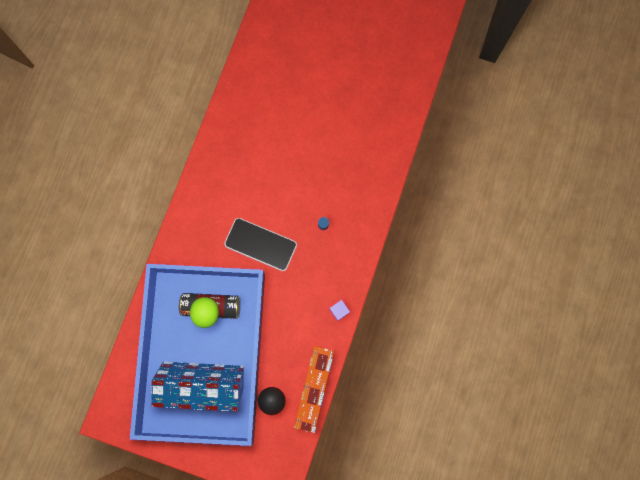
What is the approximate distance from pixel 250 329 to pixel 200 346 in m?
0.120

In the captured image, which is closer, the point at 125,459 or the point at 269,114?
the point at 269,114

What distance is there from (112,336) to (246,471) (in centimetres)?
91.3

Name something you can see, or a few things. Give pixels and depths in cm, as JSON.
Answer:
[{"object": "phone", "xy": [260, 244], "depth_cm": 171.9}, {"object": "ball", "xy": [271, 401], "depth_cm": 160.1}]

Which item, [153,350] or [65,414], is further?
[65,414]

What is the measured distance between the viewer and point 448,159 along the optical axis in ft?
8.155

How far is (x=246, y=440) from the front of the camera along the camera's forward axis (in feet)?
5.221

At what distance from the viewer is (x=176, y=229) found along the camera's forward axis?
68.21 inches

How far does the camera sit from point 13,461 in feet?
7.526

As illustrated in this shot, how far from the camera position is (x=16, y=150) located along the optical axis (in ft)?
8.129

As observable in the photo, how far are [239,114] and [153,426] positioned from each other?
2.483ft

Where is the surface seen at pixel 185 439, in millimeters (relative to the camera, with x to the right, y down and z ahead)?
(-288, 427, 1573)

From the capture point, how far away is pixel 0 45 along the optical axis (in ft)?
7.950

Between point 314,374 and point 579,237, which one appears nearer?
point 314,374

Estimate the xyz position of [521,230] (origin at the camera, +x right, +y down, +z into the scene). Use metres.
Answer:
(0.669, -0.032, 2.443)

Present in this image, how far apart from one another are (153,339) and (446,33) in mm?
1027

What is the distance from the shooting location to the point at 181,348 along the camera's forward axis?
1.679m

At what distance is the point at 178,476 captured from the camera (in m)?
2.290
